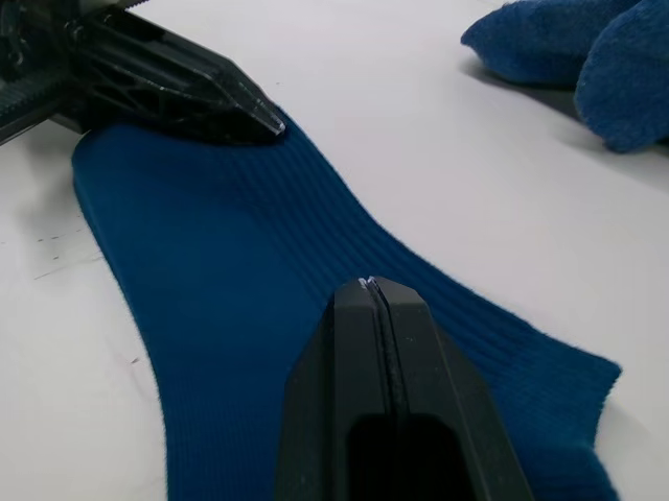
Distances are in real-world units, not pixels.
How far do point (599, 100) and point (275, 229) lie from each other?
0.136 meters

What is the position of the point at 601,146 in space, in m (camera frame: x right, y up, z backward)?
(0.114, 0.044, -0.171)

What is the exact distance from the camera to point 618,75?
0.149m

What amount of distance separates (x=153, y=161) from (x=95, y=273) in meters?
0.043

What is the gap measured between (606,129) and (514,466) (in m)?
0.162

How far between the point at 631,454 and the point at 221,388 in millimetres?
92

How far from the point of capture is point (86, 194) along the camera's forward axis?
134 millimetres

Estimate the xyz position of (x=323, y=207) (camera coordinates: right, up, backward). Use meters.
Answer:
(-0.003, 0.015, -0.136)

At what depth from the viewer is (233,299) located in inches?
4.34

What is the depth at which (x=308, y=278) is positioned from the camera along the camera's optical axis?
0.386 feet

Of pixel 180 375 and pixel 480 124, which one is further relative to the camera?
pixel 480 124

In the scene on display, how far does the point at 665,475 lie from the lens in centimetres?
8.6

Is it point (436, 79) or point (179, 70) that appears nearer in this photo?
point (179, 70)

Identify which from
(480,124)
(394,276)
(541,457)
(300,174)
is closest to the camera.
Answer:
(541,457)

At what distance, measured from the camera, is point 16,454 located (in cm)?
9.1

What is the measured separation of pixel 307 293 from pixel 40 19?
0.125 metres

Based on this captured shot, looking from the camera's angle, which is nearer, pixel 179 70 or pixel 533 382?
pixel 533 382

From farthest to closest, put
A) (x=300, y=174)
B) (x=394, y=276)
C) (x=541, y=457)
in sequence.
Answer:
1. (x=300, y=174)
2. (x=394, y=276)
3. (x=541, y=457)

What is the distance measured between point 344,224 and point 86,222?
0.283ft

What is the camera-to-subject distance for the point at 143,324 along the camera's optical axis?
0.108m

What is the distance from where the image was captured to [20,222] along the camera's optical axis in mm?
139

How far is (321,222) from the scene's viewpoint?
13.2 cm

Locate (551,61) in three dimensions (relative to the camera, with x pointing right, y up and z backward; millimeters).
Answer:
(104, 90, -190)
